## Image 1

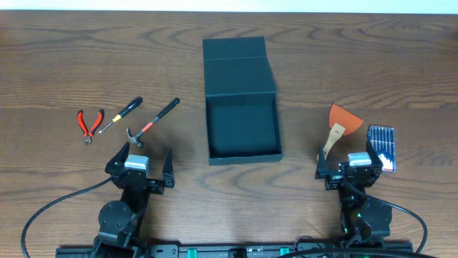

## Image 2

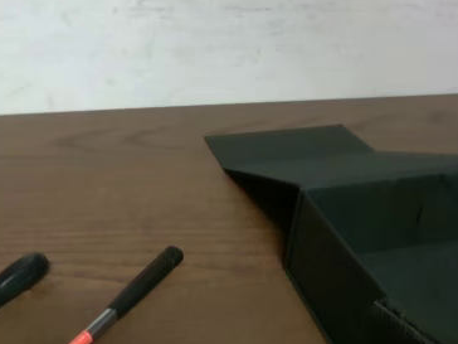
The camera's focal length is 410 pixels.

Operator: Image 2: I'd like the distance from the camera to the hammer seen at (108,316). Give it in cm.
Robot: 27.7
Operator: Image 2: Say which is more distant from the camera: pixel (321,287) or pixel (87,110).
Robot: pixel (87,110)
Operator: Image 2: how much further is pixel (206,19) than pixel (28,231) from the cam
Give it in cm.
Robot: 21.0
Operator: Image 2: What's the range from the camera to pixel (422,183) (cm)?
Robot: 34.5
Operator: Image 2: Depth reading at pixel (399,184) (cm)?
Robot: 33.7
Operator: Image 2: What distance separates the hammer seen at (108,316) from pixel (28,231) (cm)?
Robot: 13.2
